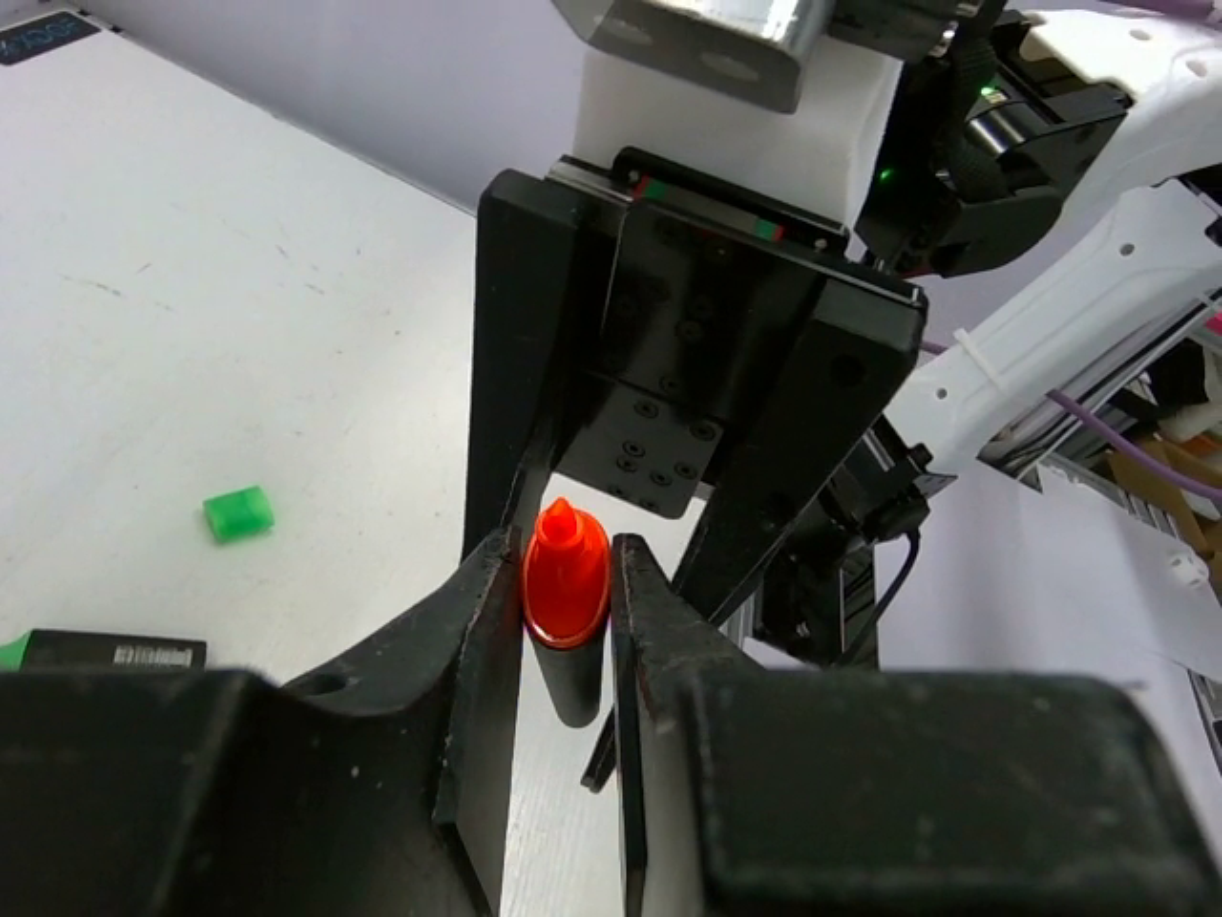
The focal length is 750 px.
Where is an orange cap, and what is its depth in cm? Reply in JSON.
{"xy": [566, 572], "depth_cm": 13.4}
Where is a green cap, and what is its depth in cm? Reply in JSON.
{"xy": [239, 514], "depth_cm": 41.7}
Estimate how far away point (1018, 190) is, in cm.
22.7
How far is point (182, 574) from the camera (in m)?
0.396
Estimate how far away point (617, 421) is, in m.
0.191
